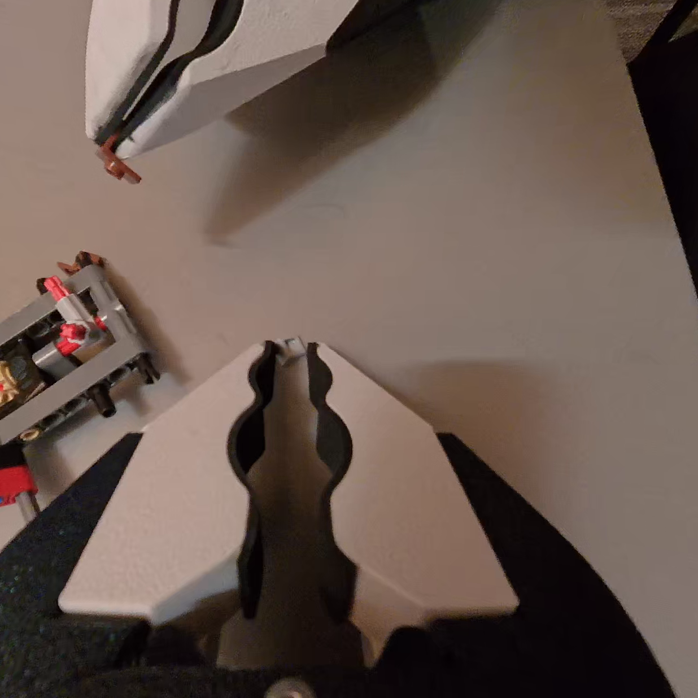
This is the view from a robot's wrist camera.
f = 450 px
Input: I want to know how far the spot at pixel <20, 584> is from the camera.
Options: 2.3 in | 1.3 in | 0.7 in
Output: 2.3 in
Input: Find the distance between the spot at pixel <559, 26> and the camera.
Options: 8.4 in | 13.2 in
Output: 8.4 in
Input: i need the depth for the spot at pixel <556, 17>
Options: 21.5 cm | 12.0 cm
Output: 21.5 cm
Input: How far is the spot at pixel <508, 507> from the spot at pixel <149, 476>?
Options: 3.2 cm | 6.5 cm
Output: 6.5 cm
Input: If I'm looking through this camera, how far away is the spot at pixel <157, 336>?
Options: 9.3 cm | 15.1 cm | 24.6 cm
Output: 15.1 cm
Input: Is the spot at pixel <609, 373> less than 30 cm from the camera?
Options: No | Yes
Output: Yes
